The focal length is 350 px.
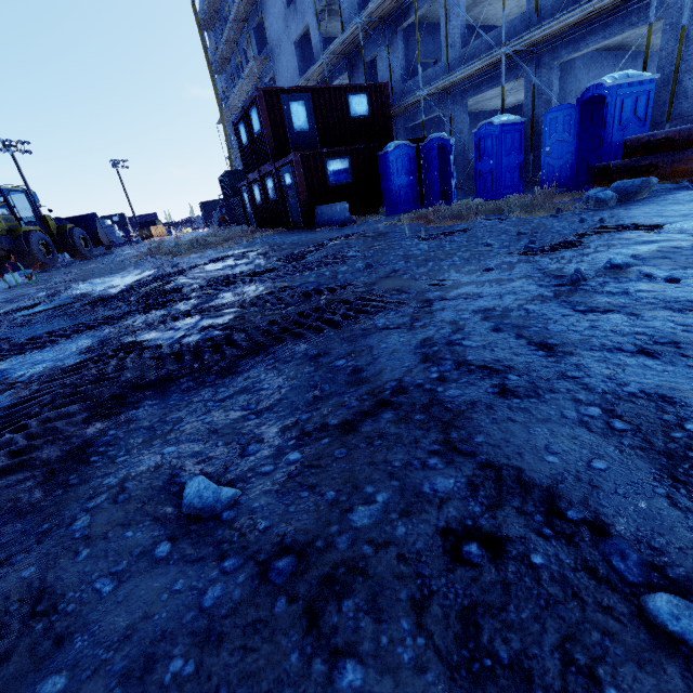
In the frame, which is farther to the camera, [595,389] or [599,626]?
[595,389]

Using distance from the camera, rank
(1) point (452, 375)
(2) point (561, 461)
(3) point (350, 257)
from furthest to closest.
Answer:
(3) point (350, 257), (1) point (452, 375), (2) point (561, 461)

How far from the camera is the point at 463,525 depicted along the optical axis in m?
0.94

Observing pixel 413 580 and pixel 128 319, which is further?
pixel 128 319

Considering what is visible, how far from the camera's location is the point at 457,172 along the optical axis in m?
16.1

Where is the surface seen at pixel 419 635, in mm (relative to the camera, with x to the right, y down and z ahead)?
(153, 605, 727)

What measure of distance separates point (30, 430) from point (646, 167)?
937 cm

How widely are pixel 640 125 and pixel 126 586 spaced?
1184 centimetres

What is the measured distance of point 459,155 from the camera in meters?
15.7

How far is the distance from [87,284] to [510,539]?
1083 centimetres

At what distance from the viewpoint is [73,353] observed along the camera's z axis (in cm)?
336

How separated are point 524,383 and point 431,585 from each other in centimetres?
99

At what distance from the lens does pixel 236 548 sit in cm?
104

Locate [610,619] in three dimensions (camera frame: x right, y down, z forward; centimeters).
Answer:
(53, 55, 70)

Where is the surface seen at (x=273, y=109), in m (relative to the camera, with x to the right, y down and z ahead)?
(-2.88, -9.31, 13.64)

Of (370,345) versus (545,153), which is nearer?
(370,345)

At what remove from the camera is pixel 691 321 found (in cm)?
176

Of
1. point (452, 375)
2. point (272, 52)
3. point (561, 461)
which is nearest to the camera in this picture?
point (561, 461)

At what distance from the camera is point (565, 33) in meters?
10.6

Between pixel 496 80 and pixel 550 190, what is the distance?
8.51 meters

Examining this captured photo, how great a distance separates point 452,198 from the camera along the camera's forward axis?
12938 millimetres

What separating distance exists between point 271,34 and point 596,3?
90.5ft

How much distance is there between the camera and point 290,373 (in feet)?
7.52
